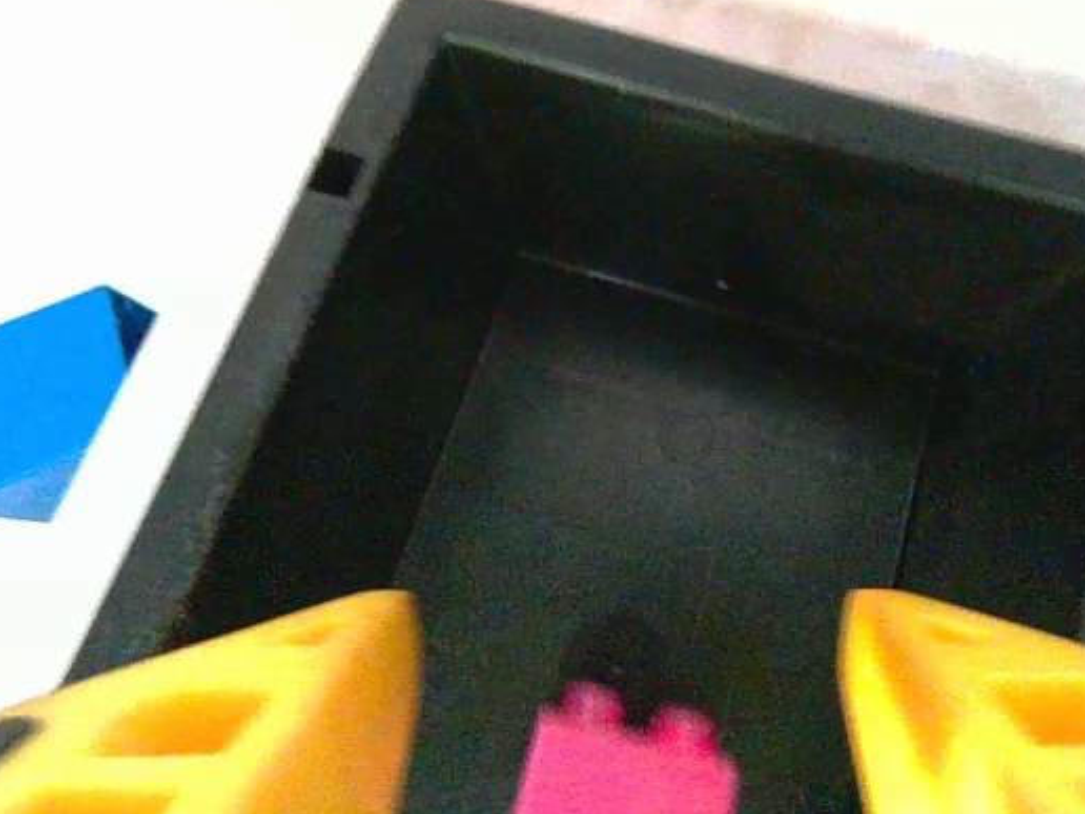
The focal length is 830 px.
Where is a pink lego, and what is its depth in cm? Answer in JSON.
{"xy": [591, 764], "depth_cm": 13.6}
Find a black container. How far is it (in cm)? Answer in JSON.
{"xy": [699, 343], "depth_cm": 18.4}
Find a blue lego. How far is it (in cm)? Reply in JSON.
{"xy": [41, 375], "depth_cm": 15.5}
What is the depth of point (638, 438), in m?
0.178
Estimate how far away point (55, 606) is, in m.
0.098
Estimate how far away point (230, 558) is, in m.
0.105
